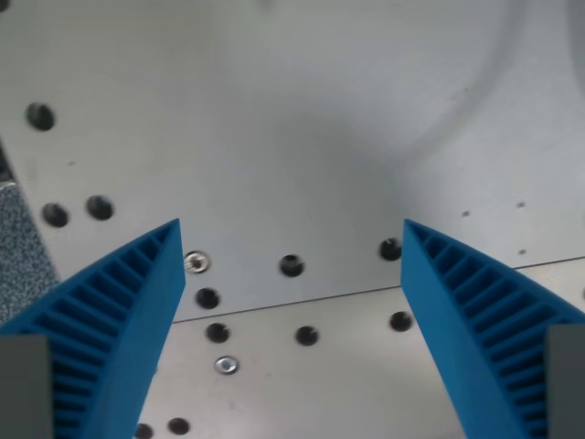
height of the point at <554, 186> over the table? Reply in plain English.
It's 0.0 in up.
